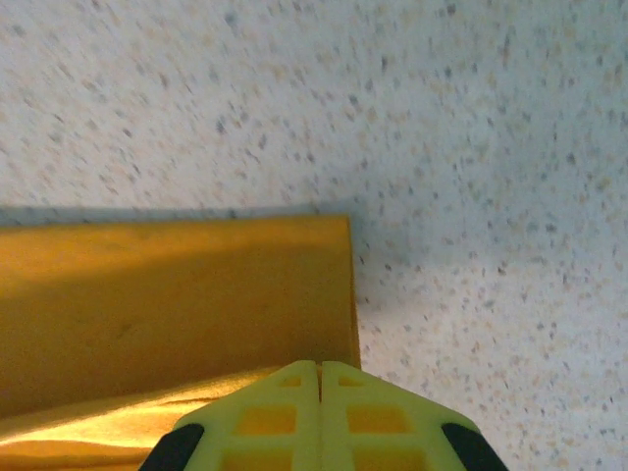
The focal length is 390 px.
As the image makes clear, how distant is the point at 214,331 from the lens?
13.8cm

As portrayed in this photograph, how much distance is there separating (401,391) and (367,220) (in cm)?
7.3

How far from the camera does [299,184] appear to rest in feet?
0.449

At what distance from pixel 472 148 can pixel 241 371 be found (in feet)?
0.368

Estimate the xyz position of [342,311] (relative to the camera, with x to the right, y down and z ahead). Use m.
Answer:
(0.009, 0.025, 0.132)

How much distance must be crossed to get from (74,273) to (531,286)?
0.548 ft

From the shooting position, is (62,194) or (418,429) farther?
(62,194)

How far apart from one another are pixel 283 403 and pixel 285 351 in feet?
0.210

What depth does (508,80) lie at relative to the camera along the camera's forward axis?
5.05 inches

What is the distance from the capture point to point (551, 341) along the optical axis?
13.9 centimetres

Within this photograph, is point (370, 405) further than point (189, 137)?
No

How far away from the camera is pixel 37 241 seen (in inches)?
5.56

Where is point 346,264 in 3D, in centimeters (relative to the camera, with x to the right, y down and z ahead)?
(1.1, 0.9, 13.2)

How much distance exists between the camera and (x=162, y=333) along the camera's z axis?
14.0 cm

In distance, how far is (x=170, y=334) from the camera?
14.0 cm

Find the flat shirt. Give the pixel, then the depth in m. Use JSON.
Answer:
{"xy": [177, 294], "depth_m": 0.139}

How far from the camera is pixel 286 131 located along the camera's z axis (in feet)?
0.442
